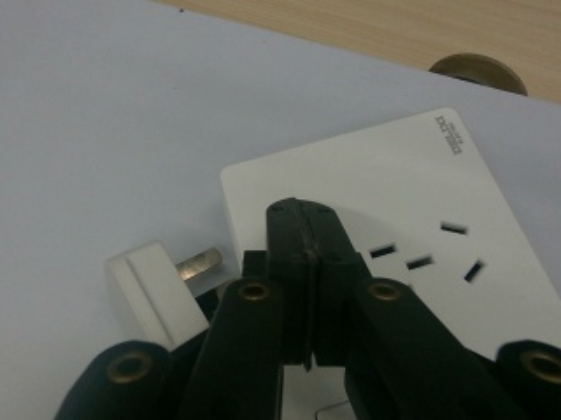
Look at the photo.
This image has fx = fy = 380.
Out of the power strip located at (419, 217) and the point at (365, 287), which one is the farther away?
I'd go with the power strip located at (419, 217).
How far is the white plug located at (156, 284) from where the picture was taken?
102 mm.
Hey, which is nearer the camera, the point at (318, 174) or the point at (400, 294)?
I'd say the point at (400, 294).
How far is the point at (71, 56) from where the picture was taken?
It's 174 mm away.
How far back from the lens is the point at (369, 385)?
67 mm from the camera.
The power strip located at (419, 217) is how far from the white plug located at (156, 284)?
Around 79 mm, point to point.
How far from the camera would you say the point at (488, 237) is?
It's about 115 mm away.
